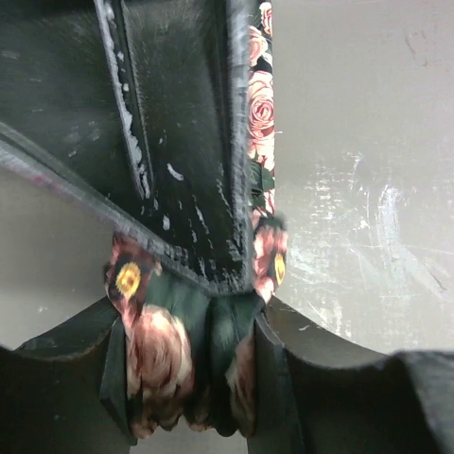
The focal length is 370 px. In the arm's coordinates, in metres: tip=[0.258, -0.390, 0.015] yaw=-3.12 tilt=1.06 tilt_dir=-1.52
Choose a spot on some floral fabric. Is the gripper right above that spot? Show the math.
Floral fabric: at (189, 340)
Spot straight below the gripper: (191, 275)
Offset right in the picture ≈ 0.003 m
Offset up in the picture ≈ -0.020 m
Picture right, in the arm's axes = (cos(yaw), sin(yaw)) = (cos(-3.12), sin(-3.12)) = (-1.000, -0.022)
Picture up, in the arm's axes = (-sin(yaw), cos(yaw)) = (0.022, -1.000)
Move = offset right · picture right + offset up · picture up = 0.003 · (-1.000, -0.022) + (-0.020) · (0.022, -1.000) = (-0.003, 0.020) m
Goal = tip + move = (0.258, -0.390) + (-0.003, 0.020) = (0.255, -0.370) m
Length of the move = √((-0.003)² + 0.020²) = 0.02022 m
Lined up (within 0.02 m)? 0.02022 ≥ 0.02, so no
